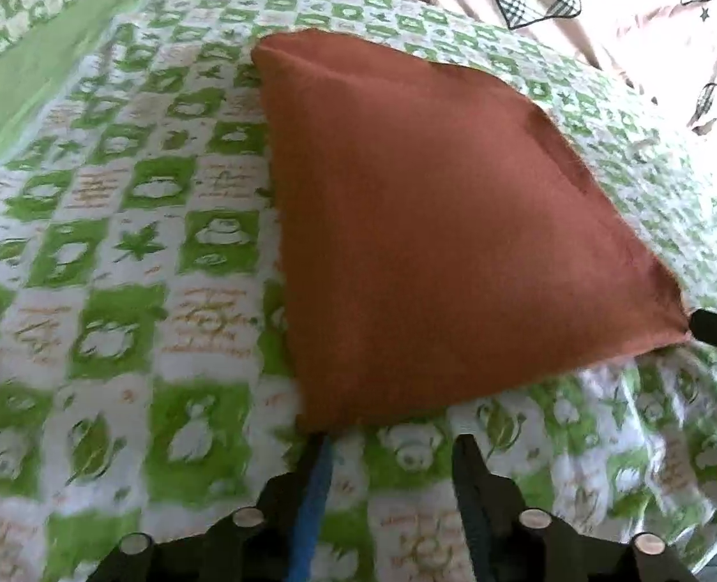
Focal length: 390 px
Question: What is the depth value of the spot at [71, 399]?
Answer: ~12.0 cm.

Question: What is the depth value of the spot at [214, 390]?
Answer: ~14.0 cm.

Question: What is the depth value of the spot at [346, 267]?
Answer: ~16.1 cm.

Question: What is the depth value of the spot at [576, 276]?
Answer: ~19.0 cm.

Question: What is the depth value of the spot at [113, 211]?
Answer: ~18.7 cm.

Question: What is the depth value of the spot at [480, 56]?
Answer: ~43.9 cm.

